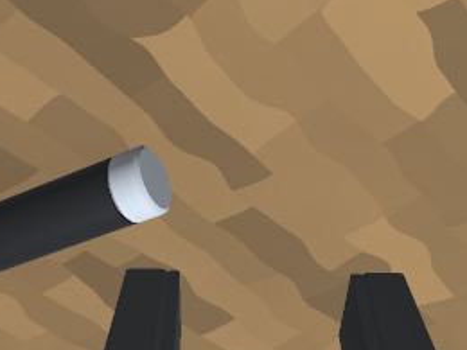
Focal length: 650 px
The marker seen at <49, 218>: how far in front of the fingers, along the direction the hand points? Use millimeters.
39 millimeters
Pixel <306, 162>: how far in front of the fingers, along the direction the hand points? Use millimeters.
55 millimeters
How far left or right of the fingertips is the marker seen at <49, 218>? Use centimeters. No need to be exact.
left by 5 centimeters
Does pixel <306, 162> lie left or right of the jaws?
right
